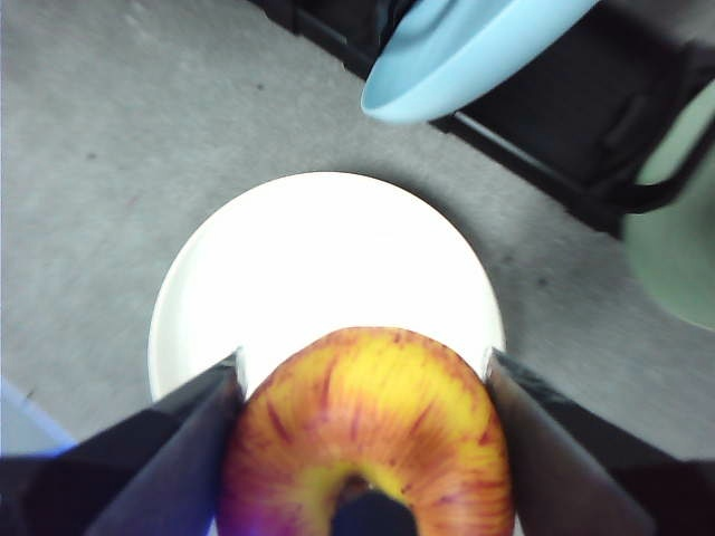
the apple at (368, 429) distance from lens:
9 cm
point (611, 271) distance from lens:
30 cm
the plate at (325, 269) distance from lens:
31 cm
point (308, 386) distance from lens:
10 cm
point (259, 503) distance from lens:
9 cm
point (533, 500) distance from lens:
10 cm
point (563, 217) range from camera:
31 cm
